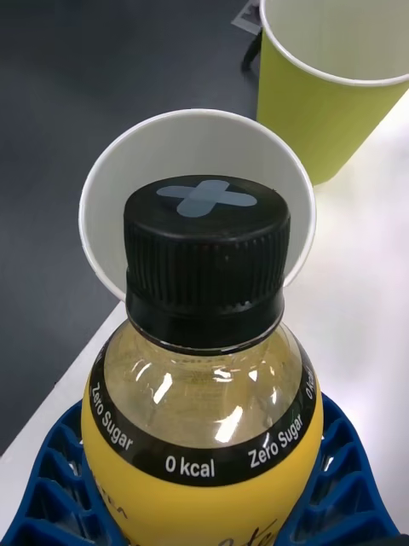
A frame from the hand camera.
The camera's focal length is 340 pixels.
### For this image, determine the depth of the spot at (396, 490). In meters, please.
0.422

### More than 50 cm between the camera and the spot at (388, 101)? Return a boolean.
false

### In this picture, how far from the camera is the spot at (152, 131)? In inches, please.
12.9

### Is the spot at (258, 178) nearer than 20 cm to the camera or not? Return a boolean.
false

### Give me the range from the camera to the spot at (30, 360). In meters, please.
0.493

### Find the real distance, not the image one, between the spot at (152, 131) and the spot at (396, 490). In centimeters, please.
51.8

